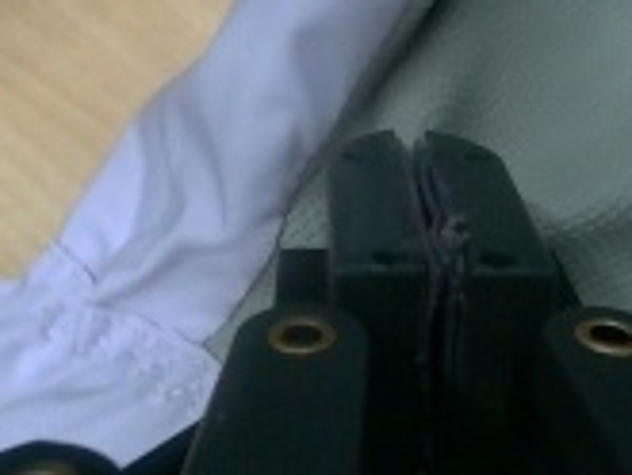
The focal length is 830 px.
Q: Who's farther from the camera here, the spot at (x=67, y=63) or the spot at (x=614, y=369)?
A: The spot at (x=67, y=63), I'd say.
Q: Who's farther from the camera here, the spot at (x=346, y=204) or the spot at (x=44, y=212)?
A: The spot at (x=44, y=212), I'd say.
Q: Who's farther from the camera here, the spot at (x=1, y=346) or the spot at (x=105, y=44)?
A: The spot at (x=105, y=44), I'd say.
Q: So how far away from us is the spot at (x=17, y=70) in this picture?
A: I'd estimate 0.247 m.
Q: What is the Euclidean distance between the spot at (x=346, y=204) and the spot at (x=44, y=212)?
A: Estimated: 0.152 m.
